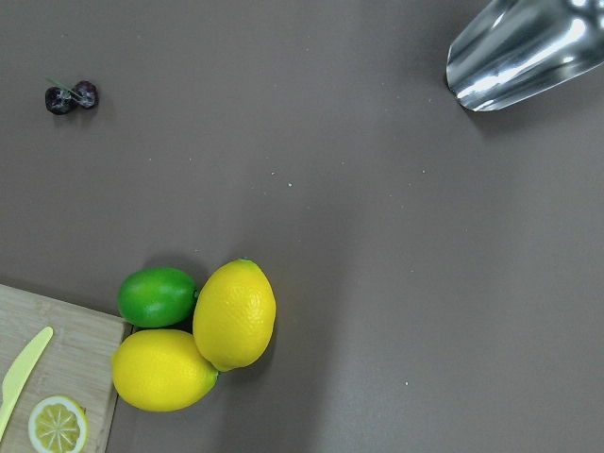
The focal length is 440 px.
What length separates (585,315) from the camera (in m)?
0.352

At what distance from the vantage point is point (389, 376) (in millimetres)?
375

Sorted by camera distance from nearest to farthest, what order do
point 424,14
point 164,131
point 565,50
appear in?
point 565,50
point 424,14
point 164,131

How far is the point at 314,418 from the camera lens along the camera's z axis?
1.257 feet

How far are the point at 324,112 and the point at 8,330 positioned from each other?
1.211 feet

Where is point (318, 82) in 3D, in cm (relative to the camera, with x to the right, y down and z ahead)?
(1.4, -13.1, 40.2)

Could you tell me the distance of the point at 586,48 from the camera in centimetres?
34.2

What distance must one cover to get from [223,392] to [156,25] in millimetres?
360

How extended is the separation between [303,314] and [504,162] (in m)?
0.217

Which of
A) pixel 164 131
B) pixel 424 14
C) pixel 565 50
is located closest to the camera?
pixel 565 50

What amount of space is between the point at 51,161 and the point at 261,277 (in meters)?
0.261

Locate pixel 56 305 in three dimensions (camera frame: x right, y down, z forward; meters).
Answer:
(-0.236, 0.077, 0.417)

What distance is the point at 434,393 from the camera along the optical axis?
0.368 m

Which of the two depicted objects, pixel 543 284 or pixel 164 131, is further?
pixel 164 131

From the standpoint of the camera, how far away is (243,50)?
1.367 ft

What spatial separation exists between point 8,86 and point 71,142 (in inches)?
3.94

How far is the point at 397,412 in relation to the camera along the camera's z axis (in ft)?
1.219

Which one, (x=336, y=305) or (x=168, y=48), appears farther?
(x=168, y=48)

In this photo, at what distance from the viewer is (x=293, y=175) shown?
1.313ft

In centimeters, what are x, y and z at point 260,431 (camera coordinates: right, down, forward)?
(-3.9, 18.5, 39.0)

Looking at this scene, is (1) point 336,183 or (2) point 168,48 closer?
(1) point 336,183

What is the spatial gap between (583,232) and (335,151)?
0.710 ft

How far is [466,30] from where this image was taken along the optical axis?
36.4 cm
